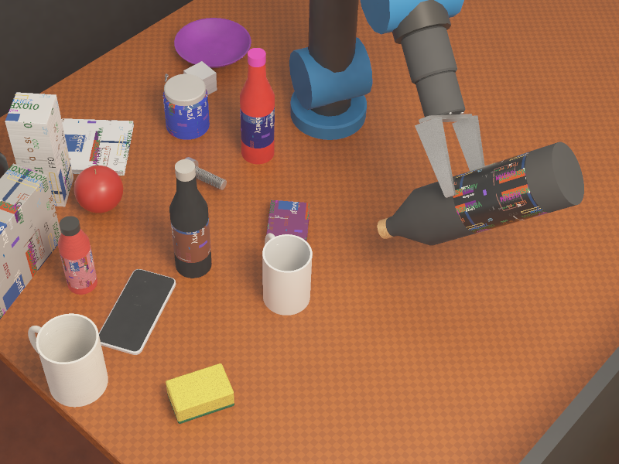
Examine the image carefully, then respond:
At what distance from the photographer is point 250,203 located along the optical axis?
1.80m

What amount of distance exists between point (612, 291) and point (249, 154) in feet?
2.20

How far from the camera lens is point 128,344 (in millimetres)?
1591

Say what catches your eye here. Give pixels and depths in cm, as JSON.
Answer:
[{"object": "sponge", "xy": [200, 393], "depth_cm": 150.3}]

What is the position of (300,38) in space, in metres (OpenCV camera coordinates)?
(-0.018, -0.396, 2.103)

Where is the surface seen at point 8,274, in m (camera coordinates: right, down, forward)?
(-0.469, 0.067, 1.602)

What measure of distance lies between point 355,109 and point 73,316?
694 millimetres

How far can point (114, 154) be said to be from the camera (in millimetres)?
1855

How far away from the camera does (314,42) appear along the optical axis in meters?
1.79

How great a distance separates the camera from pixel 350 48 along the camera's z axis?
1.80m

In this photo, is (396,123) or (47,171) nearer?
(47,171)

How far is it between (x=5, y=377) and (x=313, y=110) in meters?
1.25

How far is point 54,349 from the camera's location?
1532 millimetres

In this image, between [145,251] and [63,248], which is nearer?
[63,248]

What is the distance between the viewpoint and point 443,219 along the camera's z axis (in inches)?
57.27

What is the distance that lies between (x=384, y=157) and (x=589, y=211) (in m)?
0.38

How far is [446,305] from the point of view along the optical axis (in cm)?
166.7

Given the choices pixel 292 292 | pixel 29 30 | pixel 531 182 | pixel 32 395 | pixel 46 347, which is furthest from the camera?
pixel 32 395
